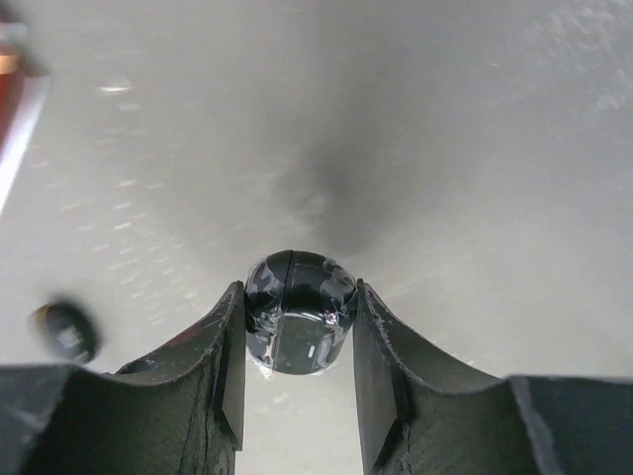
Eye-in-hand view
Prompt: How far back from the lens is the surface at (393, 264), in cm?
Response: 18.4 cm, roughly.

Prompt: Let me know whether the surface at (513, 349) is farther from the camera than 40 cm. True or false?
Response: False.

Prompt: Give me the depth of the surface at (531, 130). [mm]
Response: About 136 mm from the camera.

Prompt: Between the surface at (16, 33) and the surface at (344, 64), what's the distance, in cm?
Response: That's roughly 15.8 cm.

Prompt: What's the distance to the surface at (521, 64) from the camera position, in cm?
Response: 12.7 cm or so.

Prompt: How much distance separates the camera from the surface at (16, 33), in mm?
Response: I'd estimate 179 mm.

